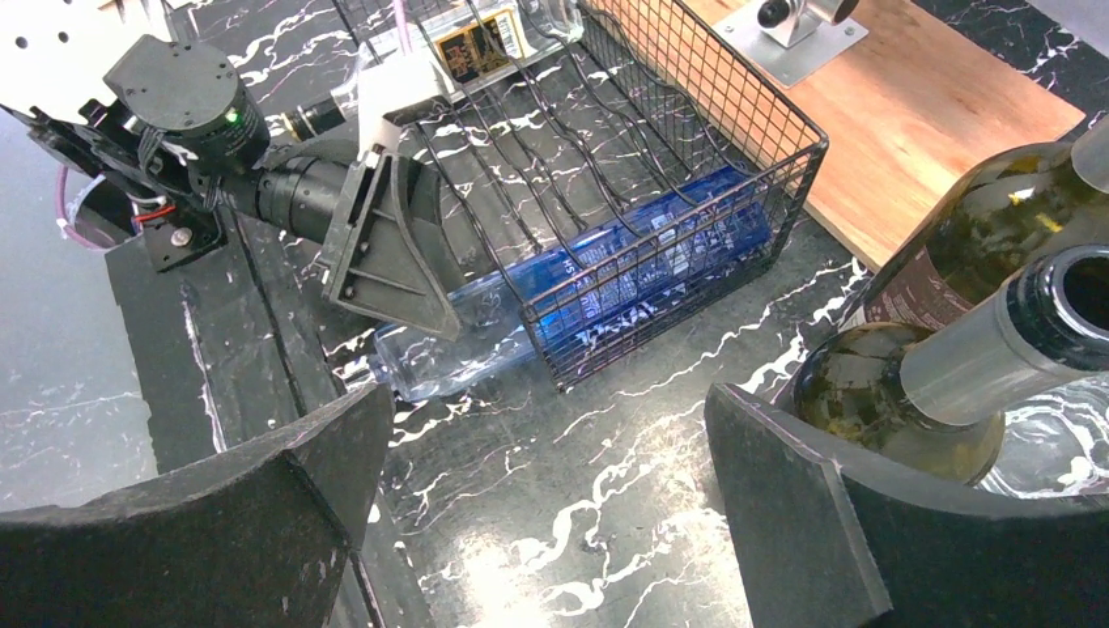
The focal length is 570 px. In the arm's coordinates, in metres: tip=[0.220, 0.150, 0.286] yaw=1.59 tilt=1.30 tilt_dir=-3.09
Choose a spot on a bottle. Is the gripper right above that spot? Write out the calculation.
Bottle: at (906, 389)
Spot straight below the gripper: (593, 505)
Offset right in the picture ~ 0.112 m
Offset up in the picture ~ 0.009 m
Picture right, in the arm's axes = (cos(yaw), sin(yaw)) = (cos(1.59), sin(1.59)) = (-0.019, 1.000)
Picture up, in the arm's axes = (-sin(yaw), cos(yaw)) = (-1.000, -0.019)
Move = offset right * picture right + offset up * picture up = 0.112 * (-0.019, 1.000) + 0.009 * (-1.000, -0.019) = (-0.011, 0.112) m
New position = tip + move = (0.220, 0.150) + (-0.011, 0.112) = (0.209, 0.262) m
Distance to move = sqrt((-0.011)**2 + 0.112**2) = 0.113 m
Lined up (within 0.02 m)? 0.113 >= 0.02, so no
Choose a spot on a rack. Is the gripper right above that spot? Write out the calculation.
Rack: at (633, 107)
Spot straight below the gripper: (593, 505)
Offset right in the picture ~ 0.050 m
Offset up in the picture ~ 0.350 m
Picture right, in the arm's axes = (cos(yaw), sin(yaw)) = (cos(1.59), sin(1.59)) = (-0.019, 1.000)
Picture up, in the arm's axes = (-sin(yaw), cos(yaw)) = (-1.000, -0.019)
Move = offset right * picture right + offset up * picture up = 0.050 * (-0.019, 1.000) + 0.350 * (-1.000, -0.019) = (-0.351, 0.043) m
New position = tip + move = (0.220, 0.150) + (-0.351, 0.043) = (-0.131, 0.193) m
Distance to move = sqrt((-0.351)**2 + 0.043**2) = 0.354 m
Lined up (within 0.02 m)? 0.354 >= 0.02, so no
